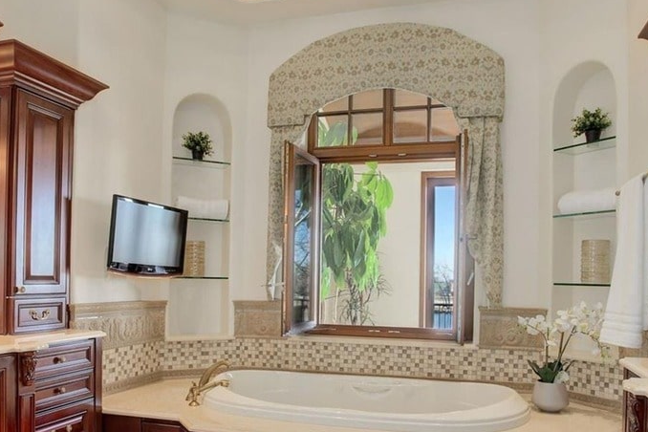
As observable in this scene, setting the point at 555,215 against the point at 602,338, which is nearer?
the point at 602,338

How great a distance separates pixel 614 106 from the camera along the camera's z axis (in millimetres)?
3269

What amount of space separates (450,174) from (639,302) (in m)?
1.97

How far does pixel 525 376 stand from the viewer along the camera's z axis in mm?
3279

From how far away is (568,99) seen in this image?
347 cm

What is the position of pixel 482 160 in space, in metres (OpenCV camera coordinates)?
(1.04, -0.35, 3.54)

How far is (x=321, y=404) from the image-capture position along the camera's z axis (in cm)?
340

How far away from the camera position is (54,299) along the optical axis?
9.31 feet

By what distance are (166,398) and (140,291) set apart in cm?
77

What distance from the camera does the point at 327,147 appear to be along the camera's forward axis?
4.07 m

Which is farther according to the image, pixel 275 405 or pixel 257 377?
pixel 257 377

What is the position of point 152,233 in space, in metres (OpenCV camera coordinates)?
(-1.07, 0.12, 3.36)

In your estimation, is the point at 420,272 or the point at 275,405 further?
the point at 420,272

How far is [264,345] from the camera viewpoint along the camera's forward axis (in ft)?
12.4

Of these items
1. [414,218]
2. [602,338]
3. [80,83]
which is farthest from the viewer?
[414,218]

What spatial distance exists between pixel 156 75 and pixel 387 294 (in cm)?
230

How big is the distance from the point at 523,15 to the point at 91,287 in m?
3.20

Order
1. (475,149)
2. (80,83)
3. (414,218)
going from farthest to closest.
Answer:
1. (414,218)
2. (475,149)
3. (80,83)

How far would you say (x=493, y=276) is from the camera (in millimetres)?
3408

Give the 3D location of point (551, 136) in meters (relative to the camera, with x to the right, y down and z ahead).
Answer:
(1.44, -0.49, 3.43)

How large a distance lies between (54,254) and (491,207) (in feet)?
8.54

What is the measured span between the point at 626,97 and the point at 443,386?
1.95 metres

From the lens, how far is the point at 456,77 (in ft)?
12.0
